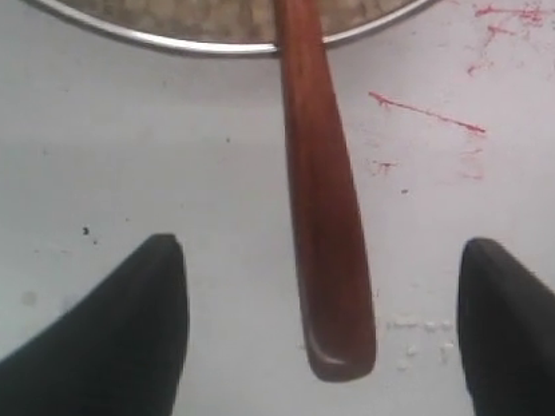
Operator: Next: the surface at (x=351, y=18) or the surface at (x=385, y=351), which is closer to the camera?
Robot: the surface at (x=351, y=18)
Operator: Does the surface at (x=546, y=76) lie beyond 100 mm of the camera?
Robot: yes
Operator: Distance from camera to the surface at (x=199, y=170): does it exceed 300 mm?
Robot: no
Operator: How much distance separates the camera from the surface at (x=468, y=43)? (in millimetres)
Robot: around 202 mm
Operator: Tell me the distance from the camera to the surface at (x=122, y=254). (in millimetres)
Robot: around 226 mm
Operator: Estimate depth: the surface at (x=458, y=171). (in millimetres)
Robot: around 227 mm
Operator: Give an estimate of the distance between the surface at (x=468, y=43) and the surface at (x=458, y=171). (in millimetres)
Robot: around 47 mm
